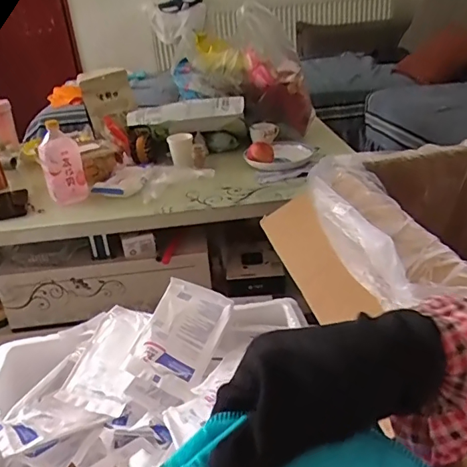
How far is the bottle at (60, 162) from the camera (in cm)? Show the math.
Edges: (50, 120), (71, 204)
Physical span ≈ 21.5 cm
Apparent span = √((71 - 50)² + (204 - 120)²) = 87 px
Focal length ≈ 480 px
Depth = focal length · physical span / apparent span = 480 · 21.5 / 87 = 118.6 cm
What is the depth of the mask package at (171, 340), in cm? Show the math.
Edges: (205, 287), (158, 386)
Physical span ≈ 18.1 cm
Apparent span = √((205 - 158)² + (386 - 287)²) = 110 px
Depth = focal length · physical span / apparent span = 480 · 18.1 / 110 = 79.0 cm
